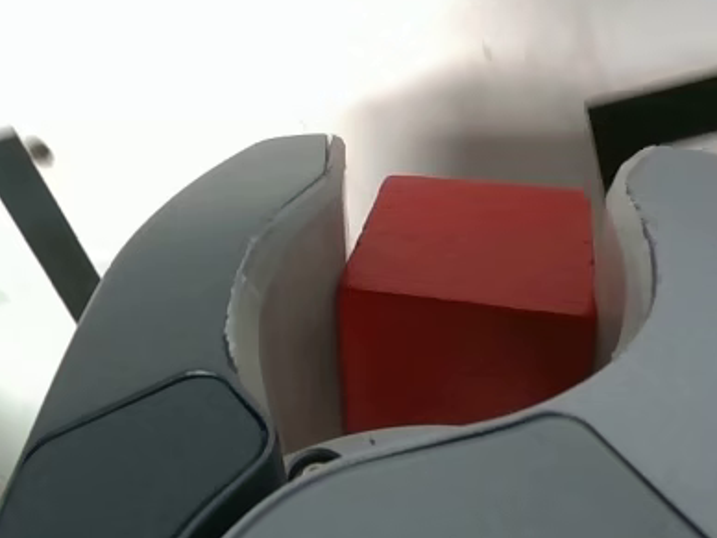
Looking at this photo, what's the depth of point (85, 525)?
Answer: 6.3 cm
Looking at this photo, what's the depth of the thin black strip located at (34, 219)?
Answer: 24.5 cm
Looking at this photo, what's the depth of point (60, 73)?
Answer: 21.4 cm
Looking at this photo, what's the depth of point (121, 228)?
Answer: 24.2 cm
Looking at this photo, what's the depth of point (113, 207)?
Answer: 23.8 cm
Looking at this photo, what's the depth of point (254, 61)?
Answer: 20.4 cm
